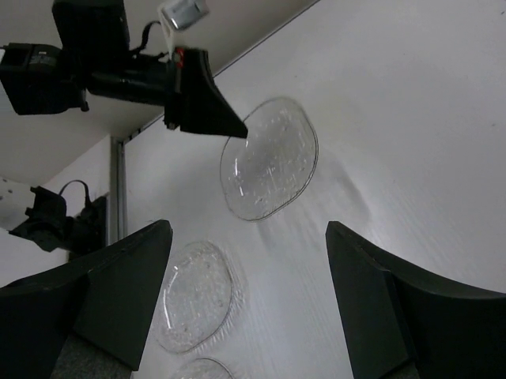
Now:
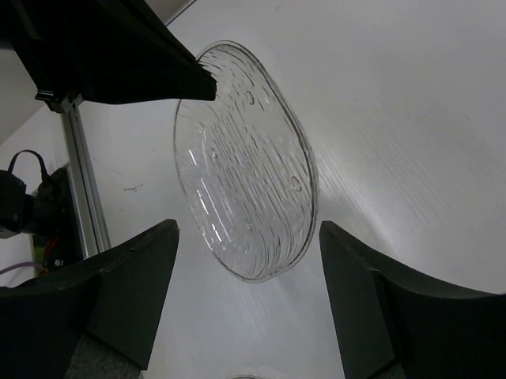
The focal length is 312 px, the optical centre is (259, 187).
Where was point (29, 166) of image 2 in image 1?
[76, 193]
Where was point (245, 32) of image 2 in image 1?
[265, 92]
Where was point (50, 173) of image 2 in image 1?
[92, 200]
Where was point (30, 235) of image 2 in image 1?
[67, 252]
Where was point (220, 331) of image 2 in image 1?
[208, 358]
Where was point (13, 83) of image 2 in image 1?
[77, 123]
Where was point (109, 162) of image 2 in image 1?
[140, 195]
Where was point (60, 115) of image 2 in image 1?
[109, 151]
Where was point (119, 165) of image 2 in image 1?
[148, 198]
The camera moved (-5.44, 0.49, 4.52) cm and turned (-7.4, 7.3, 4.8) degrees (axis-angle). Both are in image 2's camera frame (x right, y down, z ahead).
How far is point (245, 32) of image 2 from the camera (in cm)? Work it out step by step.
Same point in image 1: (265, 92)
Lens distortion: small
With the camera's turn undone = (265, 92) rotated by (7.4, -7.3, -4.8) degrees = (214, 47)
Disparity in x = 214 − 245 = -31 px
Pixels from centre = 214 − 259 = -45 px
Depth = (focal length × move right − pixels from centre × move ahead) ÷ disparity = (312 × (-5.44) − (-45) × 4.52) ÷ (-31) = (-1697.28 − (-203.4)) ÷ (-31) = -1493.88 ÷ (-31) = 48.2 cm
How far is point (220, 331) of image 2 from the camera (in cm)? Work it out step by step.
Same point in image 1: (208, 358)
Lens distortion: small
With the camera's turn undone = (208, 358) rotated by (7.4, -7.3, -4.8) degrees = (183, 317)
Disparity in x = 183 − 220 = -37 px
Pixels from centre = 183 − 259 = -76 px
Depth = (focal length × move right − pixels from centre × move ahead) ÷ disparity = (312 × (-5.44) − (-76) × 4.52) ÷ (-37) = (-1697.28 − (-343.52)) ÷ (-37) = -1353.76 ÷ (-37) = 36.6 cm
